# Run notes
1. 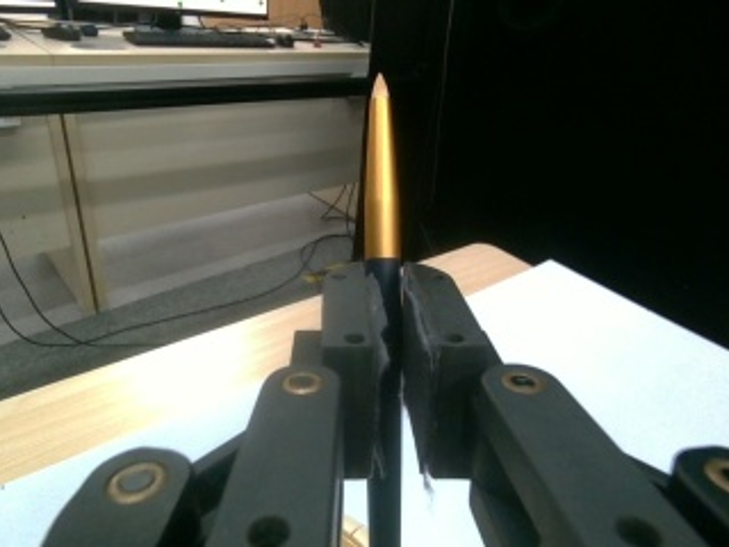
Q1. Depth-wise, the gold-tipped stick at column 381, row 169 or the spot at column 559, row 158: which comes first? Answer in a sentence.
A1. For the gold-tipped stick at column 381, row 169 versus the spot at column 559, row 158, closer to the camera is the gold-tipped stick at column 381, row 169.

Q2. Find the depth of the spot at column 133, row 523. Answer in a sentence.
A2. In camera coordinates, the spot at column 133, row 523 has a depth of 5.0 centimeters.

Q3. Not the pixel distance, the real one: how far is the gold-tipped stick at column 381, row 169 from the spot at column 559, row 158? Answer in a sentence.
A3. The actual distance between the gold-tipped stick at column 381, row 169 and the spot at column 559, row 158 is close to 117.3 centimeters.

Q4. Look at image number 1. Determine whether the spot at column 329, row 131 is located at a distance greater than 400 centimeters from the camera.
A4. No.

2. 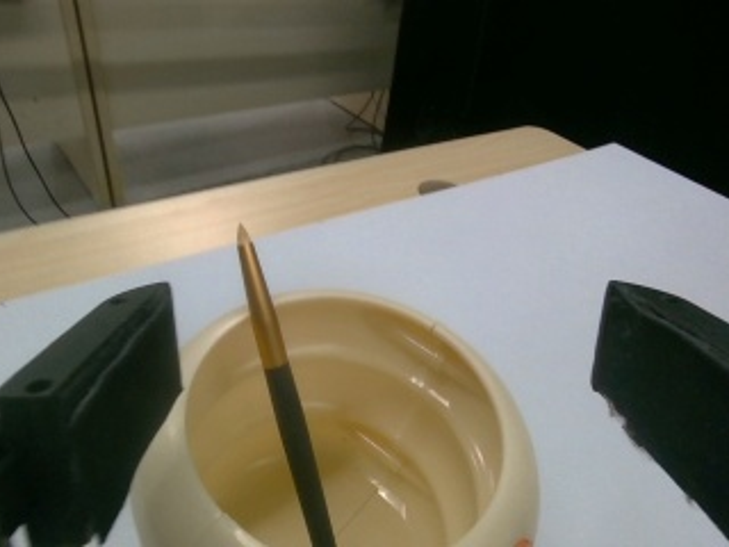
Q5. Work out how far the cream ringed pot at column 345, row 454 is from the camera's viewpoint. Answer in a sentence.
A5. The picture puts the cream ringed pot at column 345, row 454 at a depth of 19.9 centimeters.

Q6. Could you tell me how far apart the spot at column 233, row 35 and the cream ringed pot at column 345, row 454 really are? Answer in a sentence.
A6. A string stretched from the spot at column 233, row 35 to the cream ringed pot at column 345, row 454 would measure 142.6 centimeters.

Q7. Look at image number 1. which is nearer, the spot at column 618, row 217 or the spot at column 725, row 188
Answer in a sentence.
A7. The spot at column 618, row 217 and the spot at column 725, row 188 differ in depth, and the closer of them is the spot at column 725, row 188.

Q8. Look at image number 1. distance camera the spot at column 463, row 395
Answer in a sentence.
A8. The z-distance from the camera to the spot at column 463, row 395 is 8.1 centimeters.

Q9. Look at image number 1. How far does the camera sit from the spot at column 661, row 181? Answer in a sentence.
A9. Seen from the camera, the spot at column 661, row 181 lies at a depth of 98.6 centimeters.

